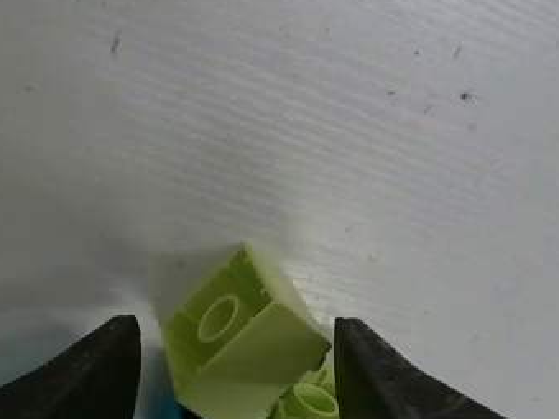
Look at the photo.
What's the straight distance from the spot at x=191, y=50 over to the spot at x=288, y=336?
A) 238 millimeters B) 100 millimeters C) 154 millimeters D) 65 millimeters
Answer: D
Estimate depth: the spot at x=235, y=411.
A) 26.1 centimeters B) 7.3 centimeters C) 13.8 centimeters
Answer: C
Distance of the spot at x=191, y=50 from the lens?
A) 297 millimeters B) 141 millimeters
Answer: B
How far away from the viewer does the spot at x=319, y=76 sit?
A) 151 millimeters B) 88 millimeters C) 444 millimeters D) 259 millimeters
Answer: A
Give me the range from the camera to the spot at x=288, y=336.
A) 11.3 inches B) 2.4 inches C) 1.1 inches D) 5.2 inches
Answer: D
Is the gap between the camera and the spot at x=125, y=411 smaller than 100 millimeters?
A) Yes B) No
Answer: B
